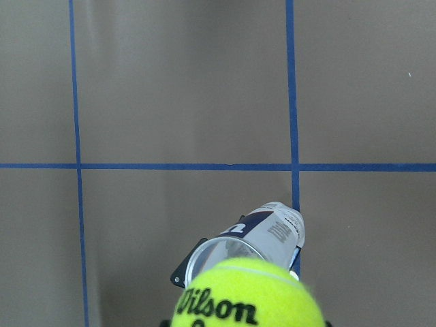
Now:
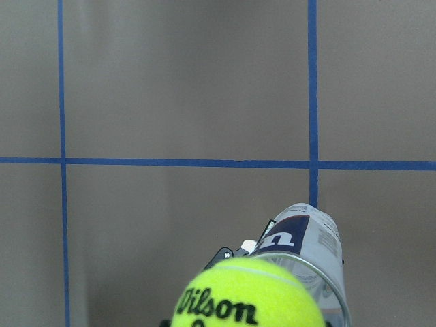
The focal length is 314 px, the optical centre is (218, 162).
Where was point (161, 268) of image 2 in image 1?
[164, 261]
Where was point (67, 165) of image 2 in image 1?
[82, 170]
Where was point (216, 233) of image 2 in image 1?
[211, 229]
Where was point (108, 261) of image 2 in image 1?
[119, 254]
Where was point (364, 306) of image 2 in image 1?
[342, 294]
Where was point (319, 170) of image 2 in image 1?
[300, 172]
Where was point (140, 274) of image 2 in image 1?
[147, 266]
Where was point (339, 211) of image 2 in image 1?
[318, 209]
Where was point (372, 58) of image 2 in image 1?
[344, 71]
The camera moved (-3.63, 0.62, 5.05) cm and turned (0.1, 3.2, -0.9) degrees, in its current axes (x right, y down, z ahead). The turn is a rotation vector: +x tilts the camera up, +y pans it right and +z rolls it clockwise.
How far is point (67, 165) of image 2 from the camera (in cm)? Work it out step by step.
Match in image 1: (82, 170)
Lens distortion: small
Without the rotation = (82, 170) rotated by (-0.1, -3.2, 0.9) degrees = (61, 168)
Parallax in x = 61 − 67 = -6 px, too small to triangulate
Depth by eye ≈ 51.6 cm
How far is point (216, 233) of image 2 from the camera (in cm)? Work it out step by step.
Match in image 1: (211, 229)
Lens distortion: small
Without the rotation = (211, 229) rotated by (-0.1, -3.2, 0.9) degrees = (192, 230)
Parallax in x = 192 − 216 = -24 px
Pixels from centre = 192 − 218 = -26 px
Depth = (focal length × move right − pixels from centre × move ahead) / parallax = (314 × (-3.63) − (-26) × 5.05) / (-24) = (-1139.82 − (-131.3)) / (-24) = -1008.52 / (-24) = 42.0 cm
